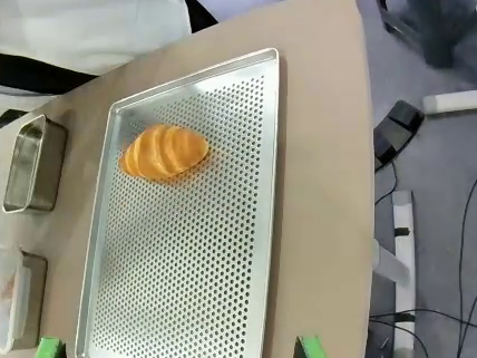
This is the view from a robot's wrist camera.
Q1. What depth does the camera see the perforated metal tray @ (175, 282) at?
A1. 48.0 cm.

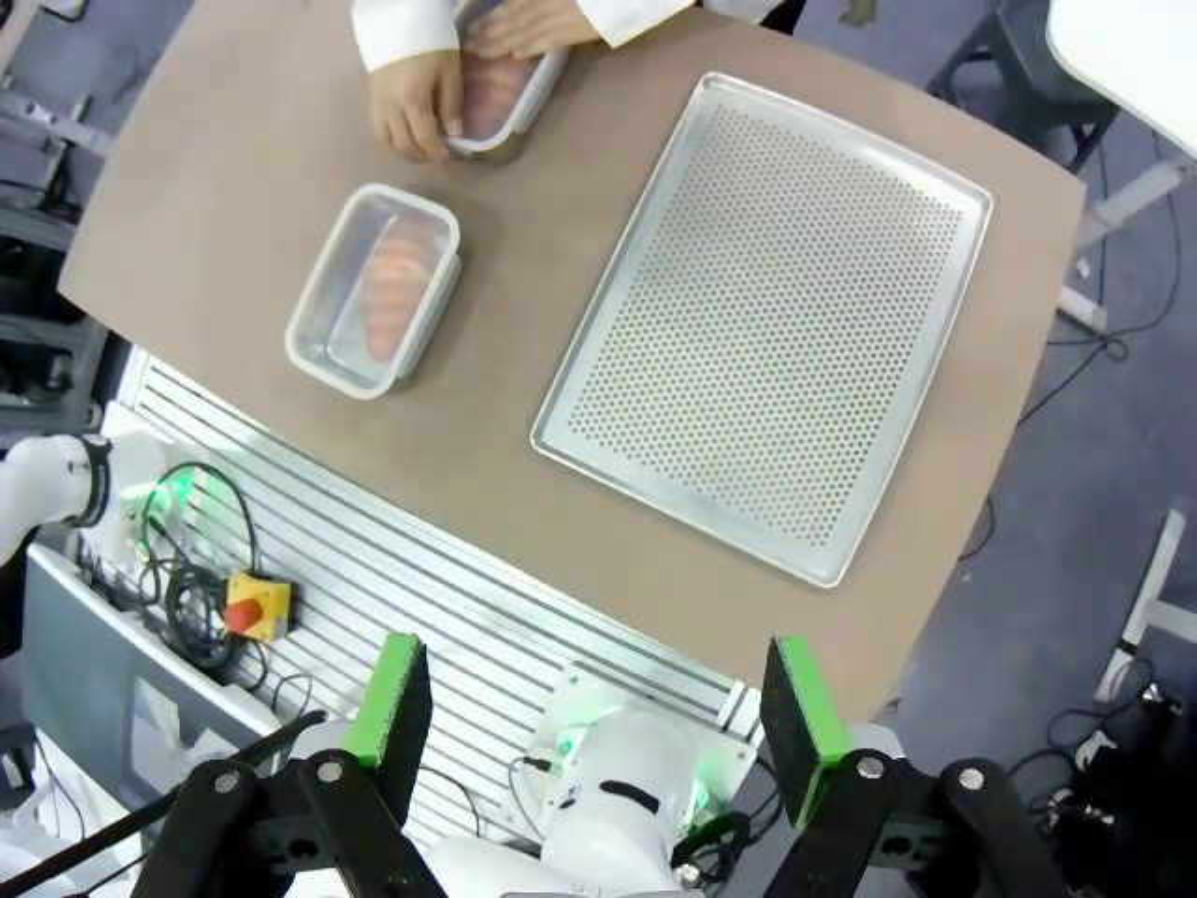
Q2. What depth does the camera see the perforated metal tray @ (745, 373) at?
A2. 58.9 cm.

